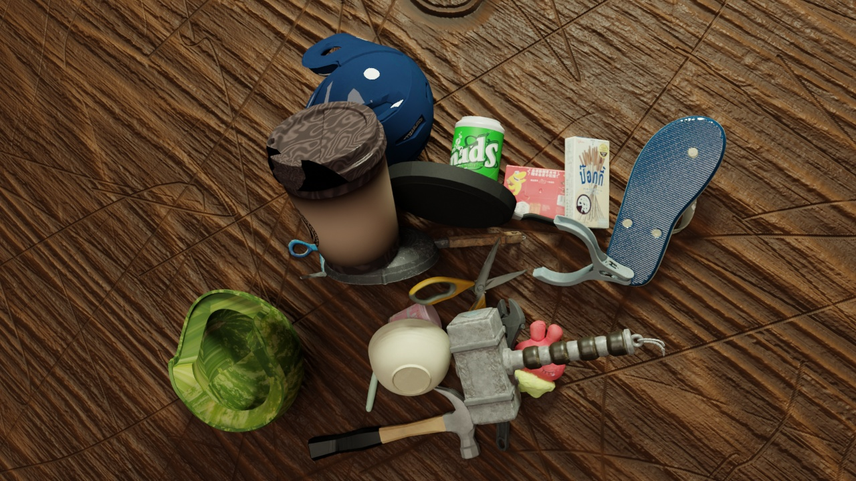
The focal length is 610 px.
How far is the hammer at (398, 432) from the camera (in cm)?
113.1
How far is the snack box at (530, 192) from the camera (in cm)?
107.4
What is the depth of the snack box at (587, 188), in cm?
102.6
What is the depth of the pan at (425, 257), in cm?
106.7
